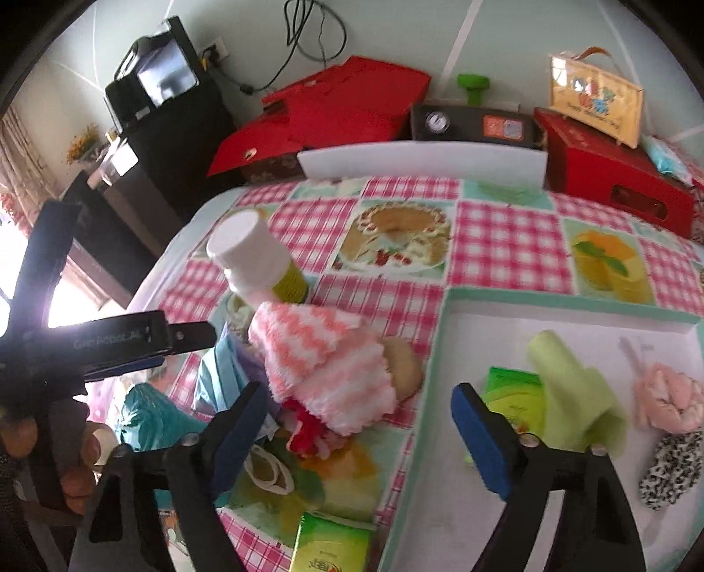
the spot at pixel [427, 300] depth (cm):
22.0
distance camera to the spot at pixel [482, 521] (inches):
4.5
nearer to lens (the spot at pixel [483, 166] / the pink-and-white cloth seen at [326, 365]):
pink-and-white cloth seen at [326, 365]
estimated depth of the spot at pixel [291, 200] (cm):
36.6
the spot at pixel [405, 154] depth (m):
0.345
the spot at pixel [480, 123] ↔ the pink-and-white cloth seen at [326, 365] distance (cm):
36.1
